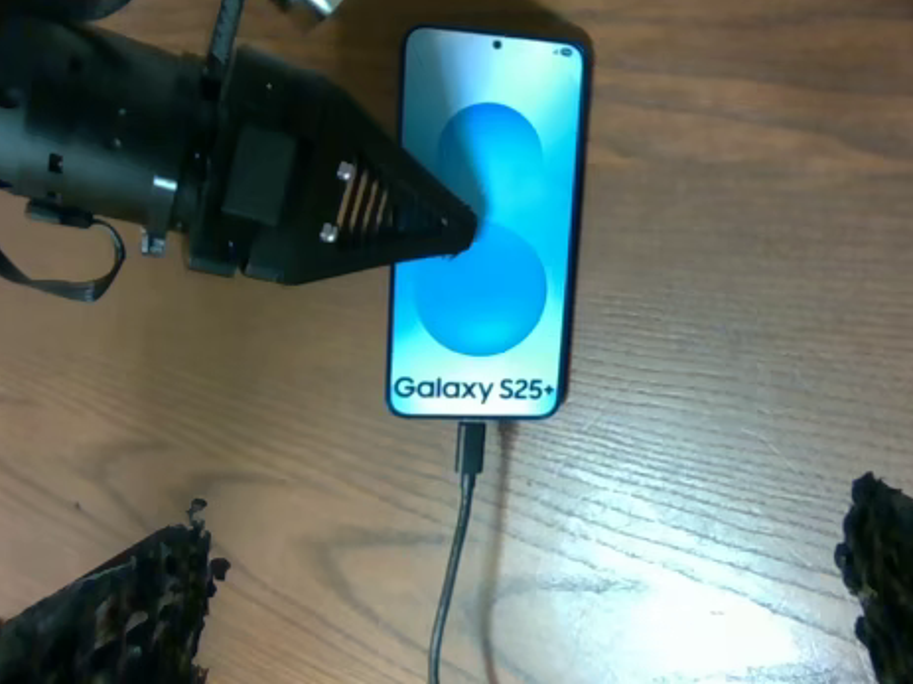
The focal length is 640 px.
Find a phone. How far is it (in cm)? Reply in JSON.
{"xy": [493, 99], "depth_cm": 25.7}
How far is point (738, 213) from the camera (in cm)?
24.4
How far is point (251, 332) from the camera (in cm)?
36.3
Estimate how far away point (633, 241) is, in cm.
26.2
